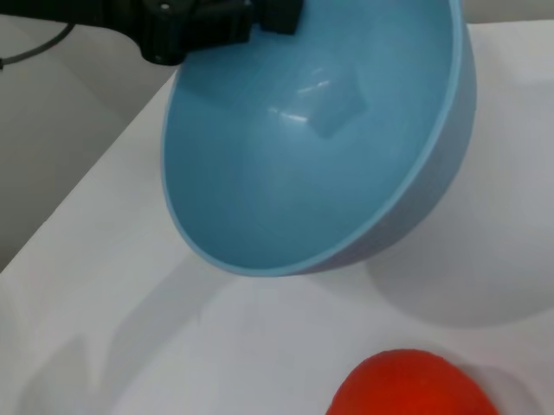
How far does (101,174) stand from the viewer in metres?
0.599

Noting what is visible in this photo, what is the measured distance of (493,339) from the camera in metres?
0.272

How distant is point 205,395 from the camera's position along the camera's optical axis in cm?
35.3

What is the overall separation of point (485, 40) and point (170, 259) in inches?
11.86

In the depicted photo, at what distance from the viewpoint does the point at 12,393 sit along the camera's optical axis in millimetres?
453

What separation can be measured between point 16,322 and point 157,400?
0.222 m

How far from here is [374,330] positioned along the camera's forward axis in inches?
12.29

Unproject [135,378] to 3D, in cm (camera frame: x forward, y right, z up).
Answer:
(39.3, -11.0, -12.6)

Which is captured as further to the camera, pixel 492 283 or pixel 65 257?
pixel 65 257

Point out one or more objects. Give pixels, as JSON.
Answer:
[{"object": "bowl", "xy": [303, 156]}, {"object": "orange", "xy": [411, 384]}]

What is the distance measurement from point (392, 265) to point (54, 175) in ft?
3.101

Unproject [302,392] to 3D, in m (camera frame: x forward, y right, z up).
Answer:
(0.319, 0.012, -0.112)

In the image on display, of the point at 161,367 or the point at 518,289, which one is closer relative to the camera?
the point at 518,289

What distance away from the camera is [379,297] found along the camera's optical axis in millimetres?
322

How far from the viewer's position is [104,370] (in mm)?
414

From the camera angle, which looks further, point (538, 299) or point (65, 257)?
point (65, 257)

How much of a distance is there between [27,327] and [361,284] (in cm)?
34.0

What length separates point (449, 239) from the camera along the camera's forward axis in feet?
1.040
